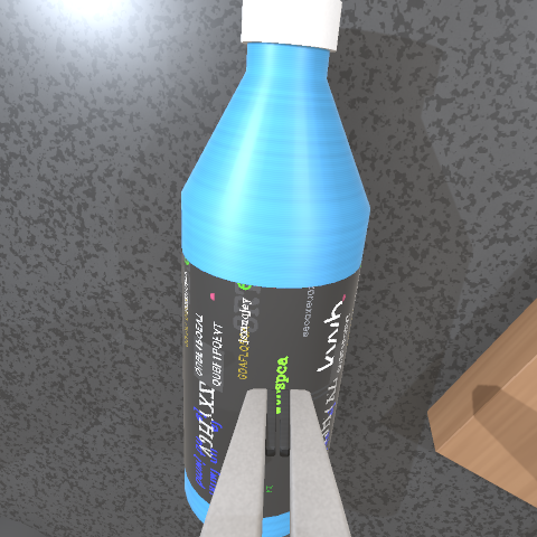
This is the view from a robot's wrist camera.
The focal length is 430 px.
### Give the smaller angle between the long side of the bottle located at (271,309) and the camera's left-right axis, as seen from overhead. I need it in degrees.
86°

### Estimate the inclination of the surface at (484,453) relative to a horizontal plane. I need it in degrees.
0°

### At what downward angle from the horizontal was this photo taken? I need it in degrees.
64°

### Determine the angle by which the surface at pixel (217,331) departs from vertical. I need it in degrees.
71°

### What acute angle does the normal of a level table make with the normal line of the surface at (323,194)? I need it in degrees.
45°

